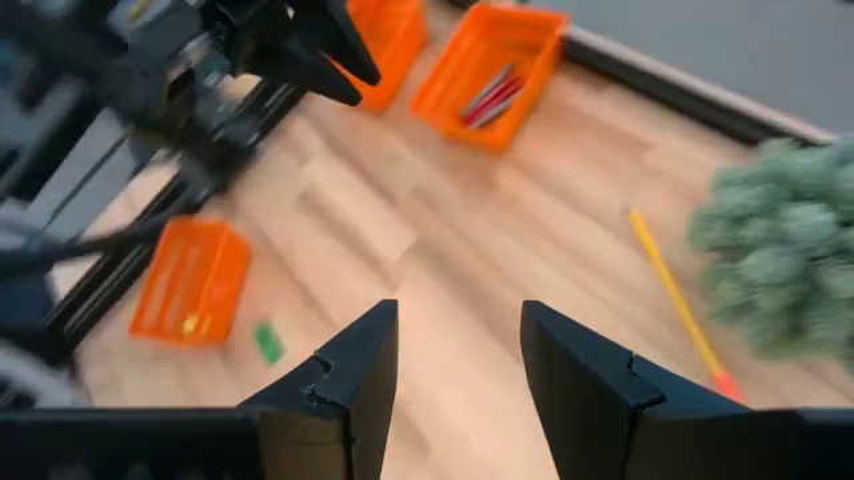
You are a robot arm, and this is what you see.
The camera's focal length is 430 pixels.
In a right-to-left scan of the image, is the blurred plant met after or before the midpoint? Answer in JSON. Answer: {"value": "before"}
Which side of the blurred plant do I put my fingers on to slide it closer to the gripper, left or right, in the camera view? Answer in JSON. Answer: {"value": "right"}
